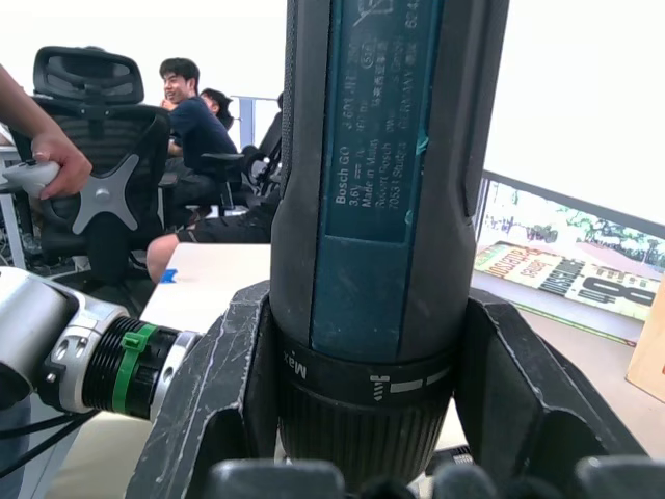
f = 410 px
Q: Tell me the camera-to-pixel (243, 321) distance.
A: About 7.0 cm from the camera.
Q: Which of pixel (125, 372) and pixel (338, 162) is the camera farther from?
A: Looks like pixel (125, 372).
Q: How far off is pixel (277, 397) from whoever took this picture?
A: 7.9 cm, roughly.
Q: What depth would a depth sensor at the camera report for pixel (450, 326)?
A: It's 7.2 cm away.
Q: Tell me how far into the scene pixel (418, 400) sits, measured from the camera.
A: 7.3 cm or so.
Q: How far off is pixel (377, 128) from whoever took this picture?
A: I'd say 6.0 cm.
